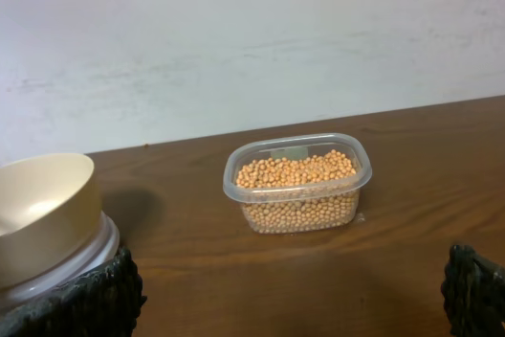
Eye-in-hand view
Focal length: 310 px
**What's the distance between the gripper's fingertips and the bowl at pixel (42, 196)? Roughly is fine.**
16 in

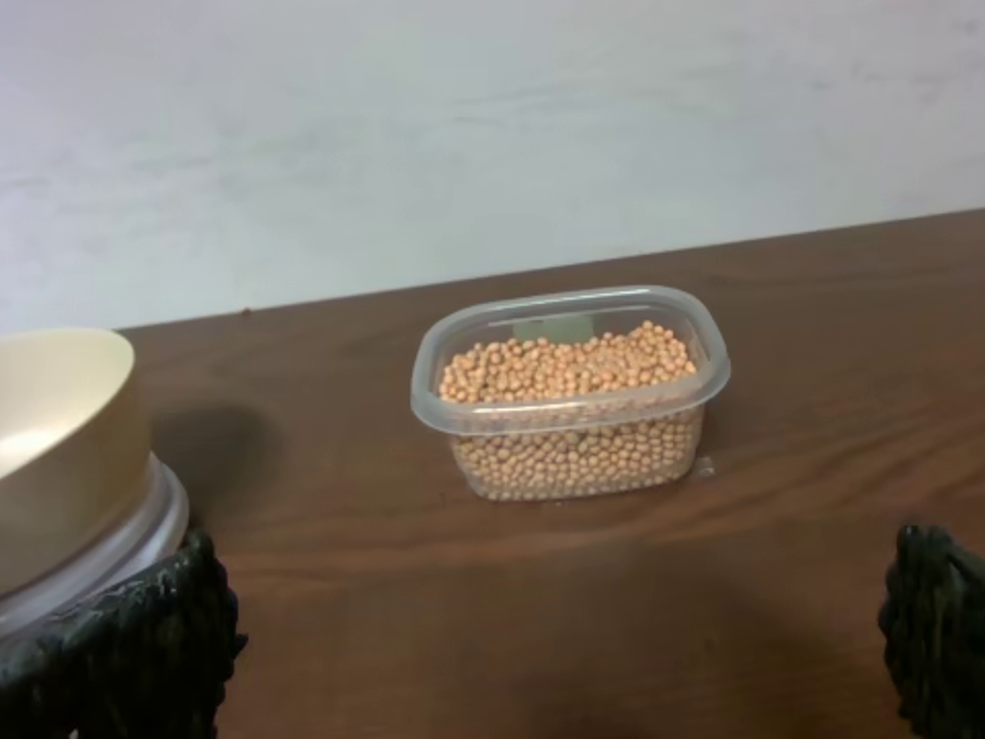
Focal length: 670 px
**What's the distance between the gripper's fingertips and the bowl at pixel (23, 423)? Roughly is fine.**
16 in

